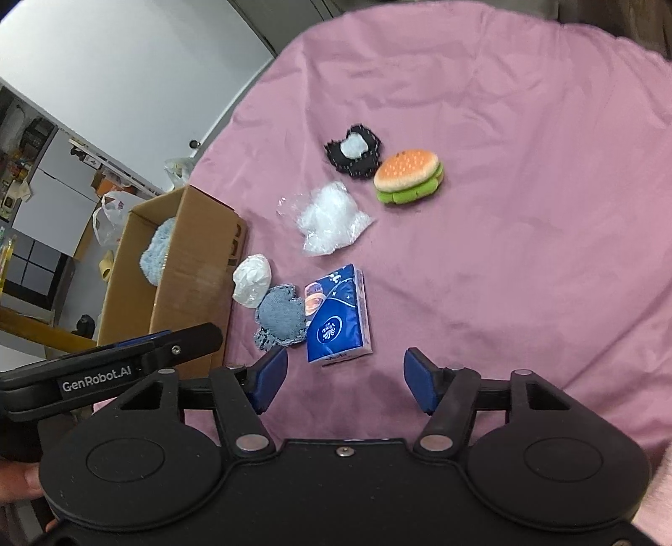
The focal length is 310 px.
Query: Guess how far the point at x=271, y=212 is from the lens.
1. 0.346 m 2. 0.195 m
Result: 1.
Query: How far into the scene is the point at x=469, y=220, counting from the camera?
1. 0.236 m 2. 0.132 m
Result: 1.
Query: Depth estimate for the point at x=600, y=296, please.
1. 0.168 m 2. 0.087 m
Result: 1.
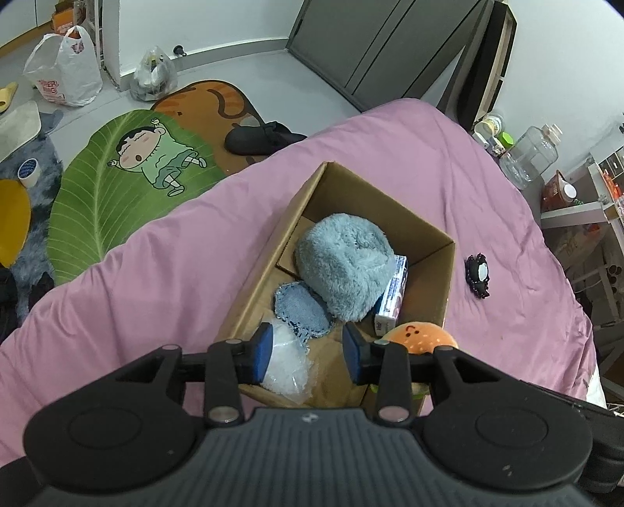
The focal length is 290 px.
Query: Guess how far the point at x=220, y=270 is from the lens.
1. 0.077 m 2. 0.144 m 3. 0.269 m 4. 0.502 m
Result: 3.
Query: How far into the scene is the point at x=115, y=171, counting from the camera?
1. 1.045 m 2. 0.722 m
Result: 2.
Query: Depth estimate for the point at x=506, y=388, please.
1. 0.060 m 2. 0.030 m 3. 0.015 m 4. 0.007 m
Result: 1.
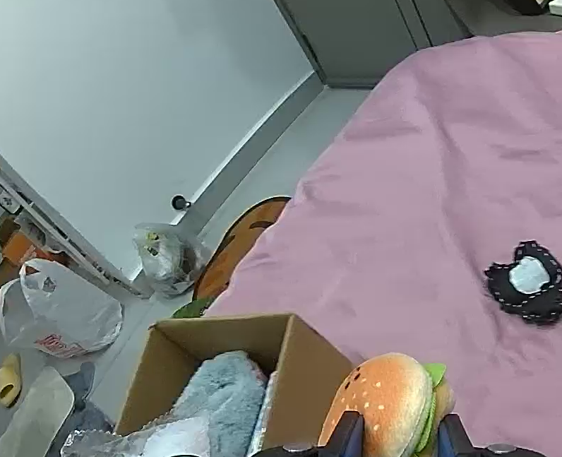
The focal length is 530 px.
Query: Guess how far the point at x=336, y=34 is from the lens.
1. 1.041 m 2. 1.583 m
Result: 2.
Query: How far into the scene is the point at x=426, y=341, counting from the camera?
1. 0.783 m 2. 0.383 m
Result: 2.
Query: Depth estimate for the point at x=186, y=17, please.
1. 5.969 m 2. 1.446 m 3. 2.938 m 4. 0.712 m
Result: 2.
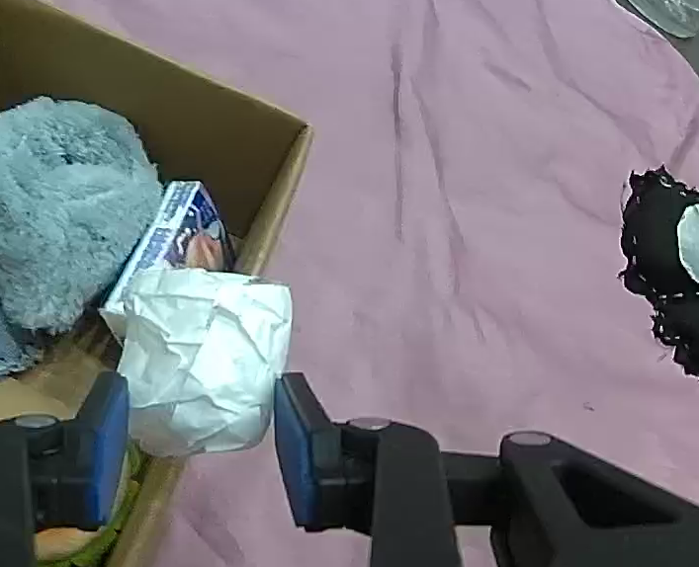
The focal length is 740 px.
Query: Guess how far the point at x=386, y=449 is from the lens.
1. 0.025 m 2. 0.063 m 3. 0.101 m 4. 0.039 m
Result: 3.
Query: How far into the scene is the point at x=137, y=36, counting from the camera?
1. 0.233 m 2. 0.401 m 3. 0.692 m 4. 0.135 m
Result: 2.
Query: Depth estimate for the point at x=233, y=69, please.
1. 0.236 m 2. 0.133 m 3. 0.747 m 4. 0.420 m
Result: 4.
